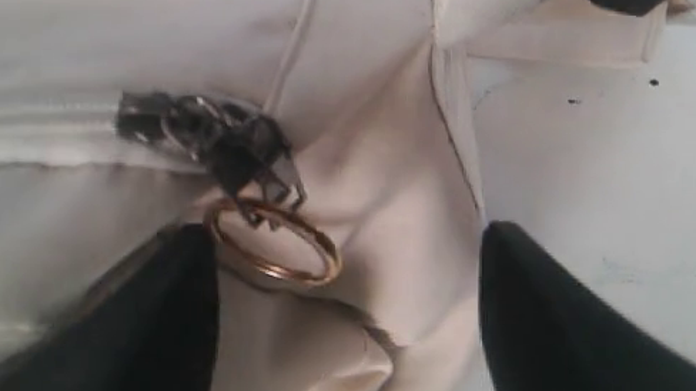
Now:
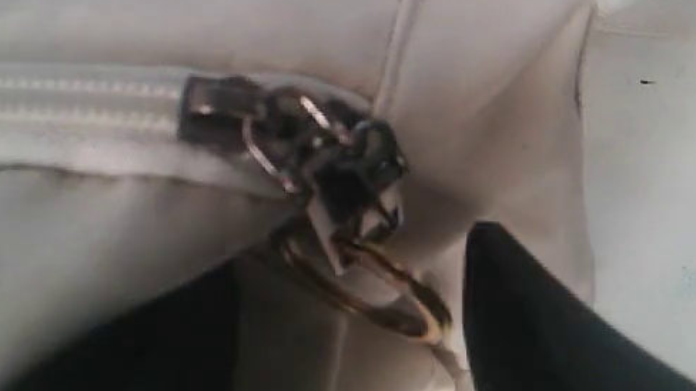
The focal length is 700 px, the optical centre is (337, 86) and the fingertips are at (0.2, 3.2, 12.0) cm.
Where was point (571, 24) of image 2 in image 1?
[418, 56]
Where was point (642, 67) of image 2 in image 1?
[569, 88]
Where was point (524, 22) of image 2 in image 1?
[378, 54]
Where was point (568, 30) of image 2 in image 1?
[416, 60]
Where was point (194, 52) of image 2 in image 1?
[132, 81]
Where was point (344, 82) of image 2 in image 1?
[240, 95]
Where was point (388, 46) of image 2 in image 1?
[276, 71]
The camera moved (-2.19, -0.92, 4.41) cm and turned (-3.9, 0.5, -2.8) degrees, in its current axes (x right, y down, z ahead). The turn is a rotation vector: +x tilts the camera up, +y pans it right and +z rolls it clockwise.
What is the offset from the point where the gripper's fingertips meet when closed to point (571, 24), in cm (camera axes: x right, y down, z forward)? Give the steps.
Match in image 1: (418, 56)
Lens distortion: small
Without the rotation = (418, 56) rotated by (3.9, -0.5, 2.8) degrees = (415, 12)
Disparity in x = 415 - 571 = -156 px
Pixels from centre = 415 - 337 = 78 px
Depth = (focal length * move right - pixels from centre * move ahead) / disparity = (700 * (-2.19) - 78 * 4.41) / (-156) = (-1533 - 343.98) / (-156) = -1876.98 / (-156) = 12.0 cm
Right of the camera = (x - centre x) * depth / focal length = (571 - 337) * 12.0 / 700 = 4.0 cm
Down from the camera = (y - centre y) * depth / focal length = (24 - 86) * 12.0 / 700 = -1.1 cm
From the fingertips = (right, down, depth) - fingertips = (4.0, -1.1, 12.0) - (0.2, 3.2, 12.0) = (3.8, -4.3, 0.0) cm
Between the fingers? no
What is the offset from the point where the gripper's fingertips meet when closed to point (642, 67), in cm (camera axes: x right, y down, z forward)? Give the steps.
Match in image 1: (569, 88)
Lens distortion: small
Without the rotation = (569, 88) rotated by (3.9, -0.5, 2.8) degrees = (563, 52)
Disparity in x = 563 - 642 = -79 px
Pixels from centre = 563 - 337 = 226 px
Depth = (focal length * move right - pixels from centre * move ahead) / disparity = (700 * (-2.19) - 226 * 4.41) / (-79) = (-1533 - 996.66) / (-79) = -2529.66 / (-79) = 32.0 cm
Right of the camera ≈ 13.8 cm
Down from the camera ≈ -0.8 cm
From the fingertips = (right, down, depth) - fingertips = (13.8, -0.8, 32.0) - (0.2, 3.2, 12.0) = (13.6, -4.0, 20.0) cm
Between the fingers? no
